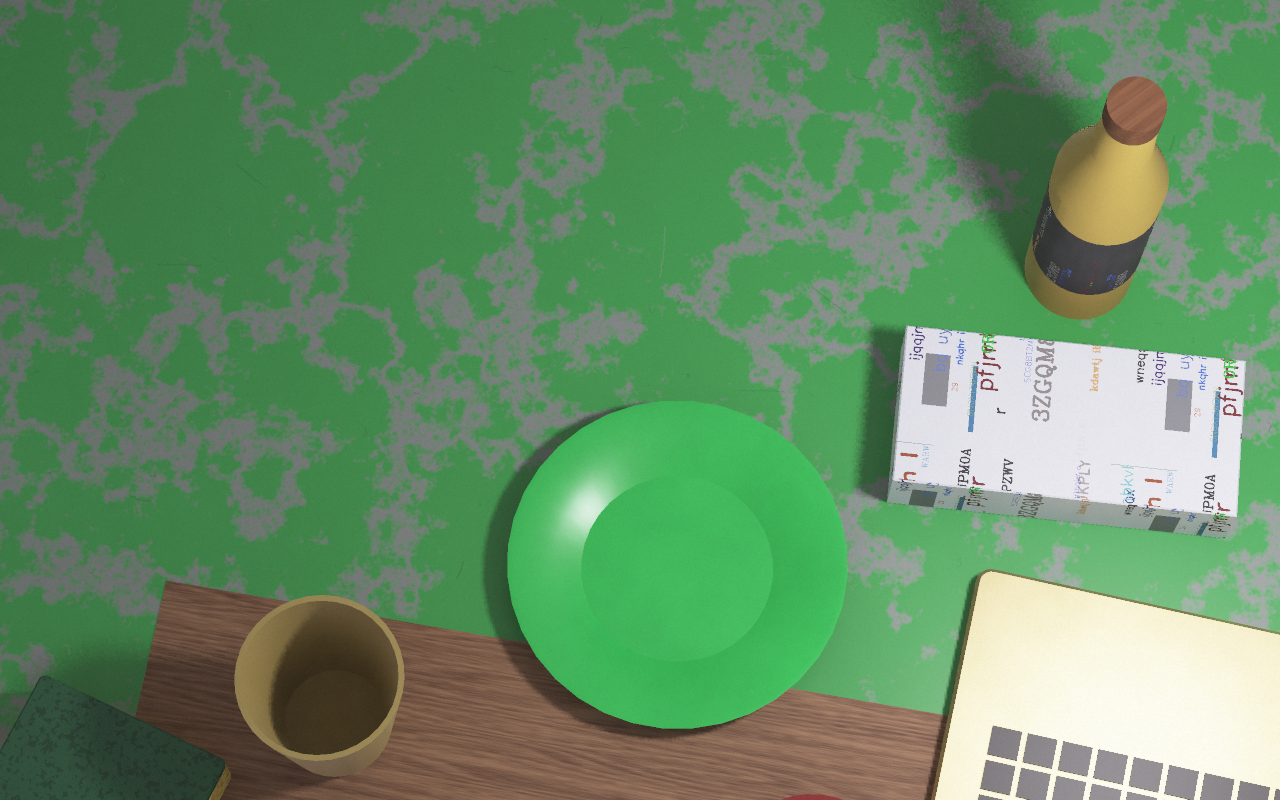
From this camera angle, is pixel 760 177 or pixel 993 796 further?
pixel 760 177

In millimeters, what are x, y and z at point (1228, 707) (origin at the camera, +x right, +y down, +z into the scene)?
(313, 163, 1784)

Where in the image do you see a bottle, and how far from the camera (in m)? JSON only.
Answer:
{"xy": [1100, 205], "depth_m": 1.723}

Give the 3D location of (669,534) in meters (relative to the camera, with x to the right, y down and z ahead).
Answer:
(0.016, 0.073, 1.822)

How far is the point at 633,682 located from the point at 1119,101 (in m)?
0.405

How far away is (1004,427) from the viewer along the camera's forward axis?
5.912 ft

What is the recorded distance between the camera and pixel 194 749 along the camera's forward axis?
5.758 feet

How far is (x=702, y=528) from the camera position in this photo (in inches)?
71.78

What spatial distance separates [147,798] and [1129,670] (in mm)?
523

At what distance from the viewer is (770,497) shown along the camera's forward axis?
1823mm

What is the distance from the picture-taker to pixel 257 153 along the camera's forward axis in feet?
6.224

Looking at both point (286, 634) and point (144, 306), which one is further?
point (144, 306)

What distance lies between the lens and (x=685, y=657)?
5.907 ft

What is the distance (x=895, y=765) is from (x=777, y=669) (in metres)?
0.081

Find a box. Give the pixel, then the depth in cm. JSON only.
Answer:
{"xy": [1067, 432], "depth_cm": 180.1}

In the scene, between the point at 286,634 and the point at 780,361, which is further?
the point at 780,361

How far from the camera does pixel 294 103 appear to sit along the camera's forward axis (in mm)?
1907

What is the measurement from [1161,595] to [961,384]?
15.8 centimetres

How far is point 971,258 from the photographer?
6.161ft
